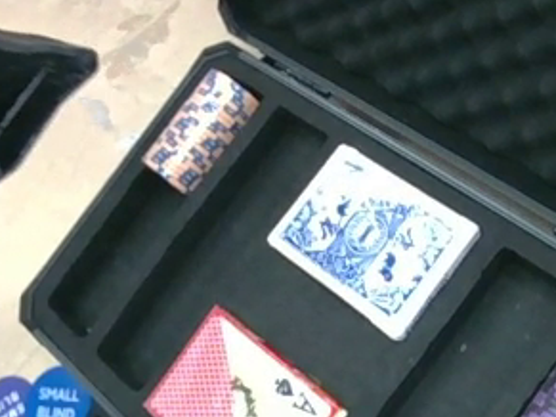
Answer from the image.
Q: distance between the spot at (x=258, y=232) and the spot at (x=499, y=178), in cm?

roughly 13.0 centimetres

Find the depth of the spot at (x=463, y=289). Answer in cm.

roughly 38.9 centimetres

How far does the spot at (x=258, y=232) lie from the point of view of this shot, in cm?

roughly 44.7 centimetres

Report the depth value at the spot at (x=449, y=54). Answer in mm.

roughly 415 millimetres

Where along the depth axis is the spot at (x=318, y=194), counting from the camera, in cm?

roughly 43.4 centimetres

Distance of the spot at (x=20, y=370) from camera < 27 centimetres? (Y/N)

N

